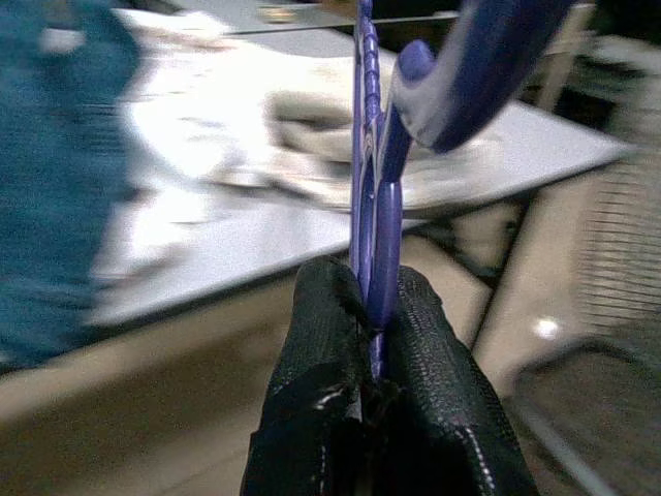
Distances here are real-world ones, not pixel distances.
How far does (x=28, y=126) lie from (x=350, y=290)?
0.892ft

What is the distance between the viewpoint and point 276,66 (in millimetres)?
435

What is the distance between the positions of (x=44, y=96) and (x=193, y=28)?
7.82 inches

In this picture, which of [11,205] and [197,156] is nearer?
[11,205]

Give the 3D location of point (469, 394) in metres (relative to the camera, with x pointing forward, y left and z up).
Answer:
(0.058, -0.019, -0.021)

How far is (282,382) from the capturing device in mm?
60

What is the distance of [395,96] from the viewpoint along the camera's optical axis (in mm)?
60

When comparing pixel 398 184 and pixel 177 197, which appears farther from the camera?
pixel 177 197

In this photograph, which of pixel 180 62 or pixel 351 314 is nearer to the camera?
pixel 351 314

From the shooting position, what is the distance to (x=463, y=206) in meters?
0.33

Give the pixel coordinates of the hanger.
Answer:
[374, 155]

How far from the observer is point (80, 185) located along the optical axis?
245 millimetres

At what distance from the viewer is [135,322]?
9.31 inches

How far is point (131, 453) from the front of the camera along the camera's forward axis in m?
0.83

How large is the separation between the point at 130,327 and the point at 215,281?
54 millimetres

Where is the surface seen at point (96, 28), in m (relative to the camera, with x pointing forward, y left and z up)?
(0.323, 0.183, 0.169)

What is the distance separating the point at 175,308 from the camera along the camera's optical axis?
24.7cm

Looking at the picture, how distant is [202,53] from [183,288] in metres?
0.28
